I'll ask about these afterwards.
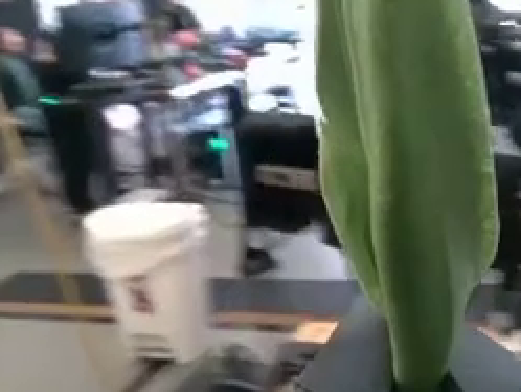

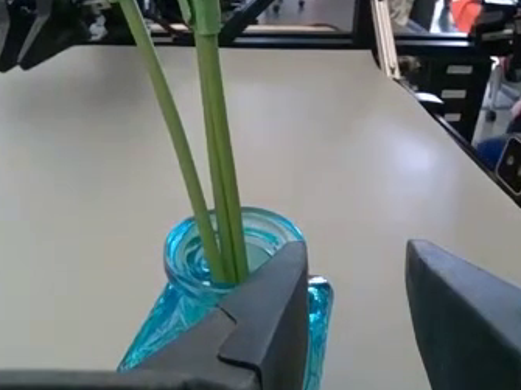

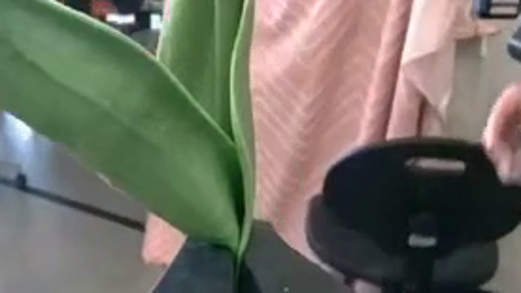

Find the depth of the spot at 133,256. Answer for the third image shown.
8.4 feet
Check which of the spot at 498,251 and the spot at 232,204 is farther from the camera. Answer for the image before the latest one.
the spot at 498,251
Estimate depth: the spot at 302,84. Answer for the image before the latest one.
2.1 feet
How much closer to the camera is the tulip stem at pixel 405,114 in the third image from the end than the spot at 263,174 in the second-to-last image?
1.2 feet
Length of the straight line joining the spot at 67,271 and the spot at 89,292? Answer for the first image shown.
1.1 feet
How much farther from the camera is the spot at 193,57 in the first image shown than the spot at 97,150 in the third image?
16.6 feet
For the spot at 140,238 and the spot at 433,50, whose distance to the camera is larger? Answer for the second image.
the spot at 433,50
